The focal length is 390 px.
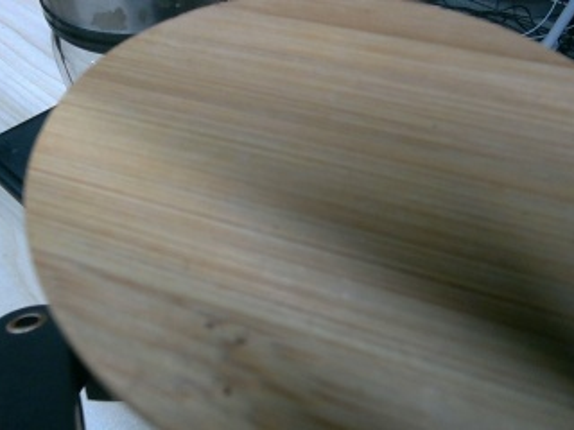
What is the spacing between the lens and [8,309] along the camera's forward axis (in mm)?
155

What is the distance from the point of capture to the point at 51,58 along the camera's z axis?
0.267 m

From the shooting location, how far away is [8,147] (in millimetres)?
191

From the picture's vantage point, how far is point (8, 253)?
0.170 meters

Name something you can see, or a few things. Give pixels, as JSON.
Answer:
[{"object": "wooden lid", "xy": [334, 215]}]

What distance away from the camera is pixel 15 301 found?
0.515 ft

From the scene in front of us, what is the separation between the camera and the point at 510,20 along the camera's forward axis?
169.6 centimetres

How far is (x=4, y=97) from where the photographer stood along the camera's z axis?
0.236 metres

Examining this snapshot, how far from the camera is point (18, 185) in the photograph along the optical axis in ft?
0.574
